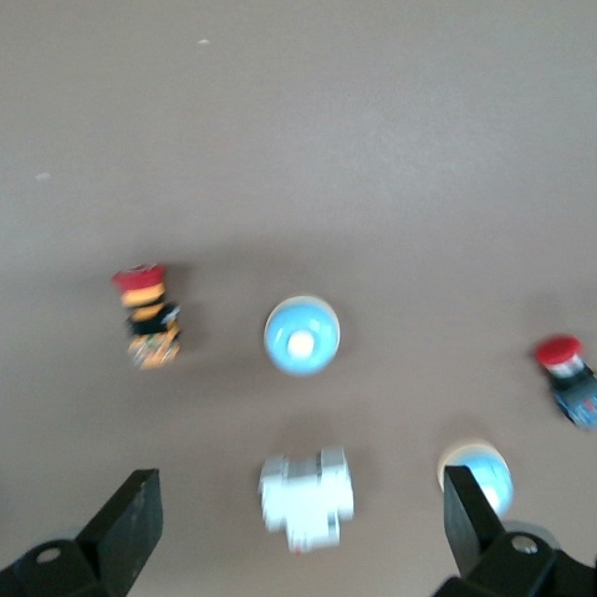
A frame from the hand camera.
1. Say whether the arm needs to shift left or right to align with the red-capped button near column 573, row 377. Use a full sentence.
For alignment with the red-capped button near column 573, row 377, the direction of travel is right.
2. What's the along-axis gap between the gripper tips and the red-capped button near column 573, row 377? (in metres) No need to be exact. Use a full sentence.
The red-capped button near column 573, row 377 lies ahead of the gripper tips, along the gripper axis, by 0.24 m.
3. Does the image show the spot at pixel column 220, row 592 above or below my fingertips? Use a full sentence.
The spot at pixel column 220, row 592 appears below the fingertips in the image.
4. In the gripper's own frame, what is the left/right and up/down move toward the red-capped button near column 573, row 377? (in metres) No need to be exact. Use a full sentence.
The alignment correction needed for the red-capped button near column 573, row 377 in the gripper frame is 0.22 m to the right and 0.03 m down.
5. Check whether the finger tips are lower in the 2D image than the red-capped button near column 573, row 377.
Yes.
